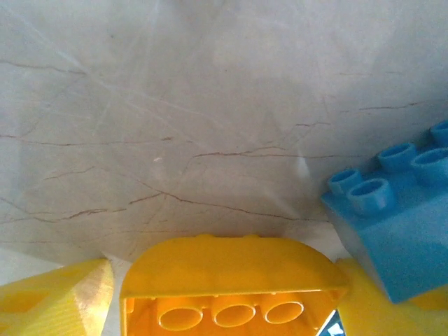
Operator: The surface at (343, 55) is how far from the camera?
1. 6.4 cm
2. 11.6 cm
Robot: 1. 6.4 cm
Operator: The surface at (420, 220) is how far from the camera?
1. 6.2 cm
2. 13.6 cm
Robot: 1. 6.2 cm
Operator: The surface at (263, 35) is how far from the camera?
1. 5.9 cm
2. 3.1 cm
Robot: 1. 5.9 cm
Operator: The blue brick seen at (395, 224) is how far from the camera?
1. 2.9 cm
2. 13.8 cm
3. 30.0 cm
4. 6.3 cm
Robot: 4. 6.3 cm
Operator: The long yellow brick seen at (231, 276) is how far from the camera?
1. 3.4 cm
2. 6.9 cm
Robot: 2. 6.9 cm
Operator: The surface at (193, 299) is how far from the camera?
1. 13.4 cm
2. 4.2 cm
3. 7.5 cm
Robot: 3. 7.5 cm
